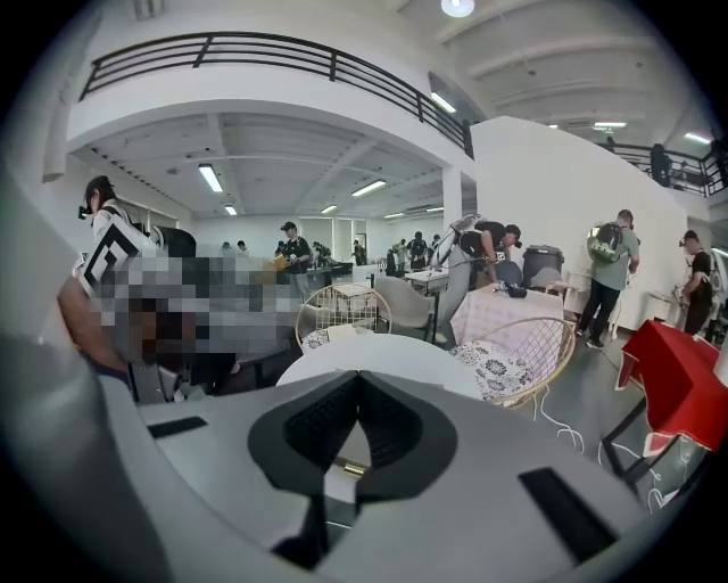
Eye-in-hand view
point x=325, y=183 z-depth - 11.8 ft.
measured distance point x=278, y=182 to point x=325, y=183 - 3.7 ft.
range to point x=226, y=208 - 12.7 ft.
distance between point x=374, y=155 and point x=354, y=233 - 8.9 ft.
